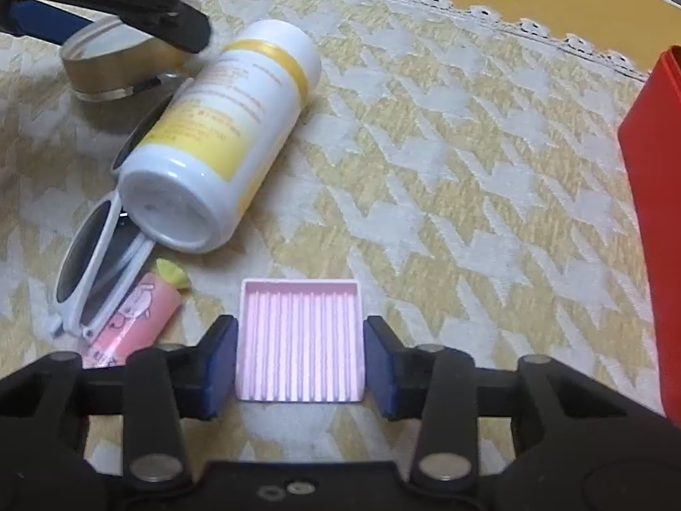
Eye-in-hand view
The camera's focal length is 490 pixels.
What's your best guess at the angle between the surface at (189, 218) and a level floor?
82°

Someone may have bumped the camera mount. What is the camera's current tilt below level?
60°

